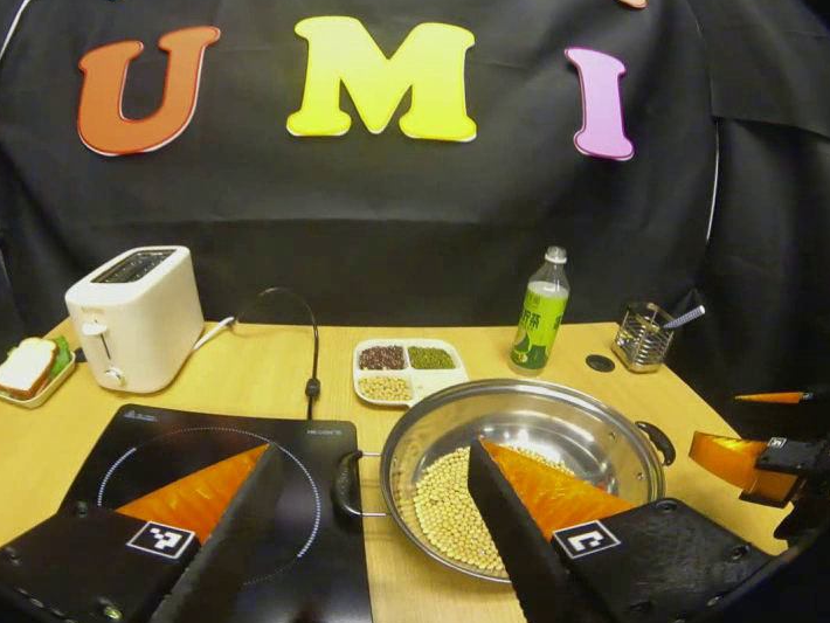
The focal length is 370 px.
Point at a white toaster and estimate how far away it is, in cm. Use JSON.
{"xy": [135, 303], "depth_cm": 35.2}
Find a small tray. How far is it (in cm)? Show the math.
Location: (426, 379)
Edges: (353, 372), (465, 372)
Apparent size = 465 - 353 = 112 px
True size ≈ 15.7 cm
Distance from the camera = focal length · true size / apparent size = 370 · 15.7 / 112 = 51.9 cm
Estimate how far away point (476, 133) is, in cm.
65.7
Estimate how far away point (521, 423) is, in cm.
35.7
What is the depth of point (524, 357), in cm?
51.4
